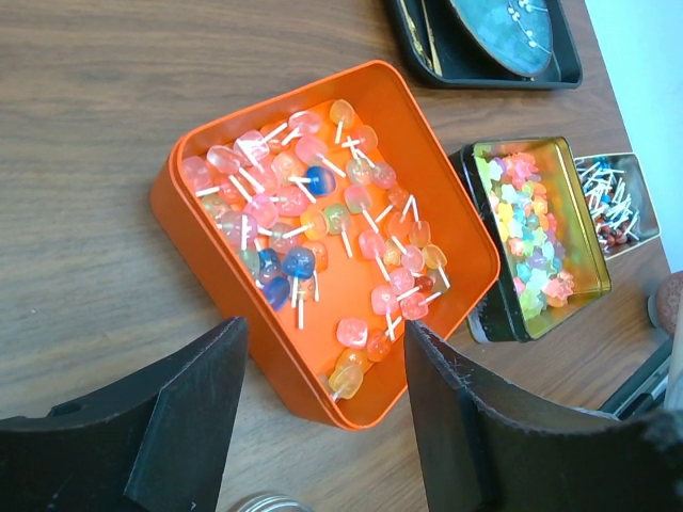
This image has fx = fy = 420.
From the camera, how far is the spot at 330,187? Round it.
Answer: ~0.30 meters
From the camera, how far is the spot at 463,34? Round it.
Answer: ~0.43 meters
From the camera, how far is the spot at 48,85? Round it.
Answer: ~0.22 meters
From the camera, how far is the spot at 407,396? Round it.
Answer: ~0.32 meters
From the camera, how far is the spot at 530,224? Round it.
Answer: ~0.44 meters
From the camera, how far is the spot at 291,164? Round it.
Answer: ~0.29 meters
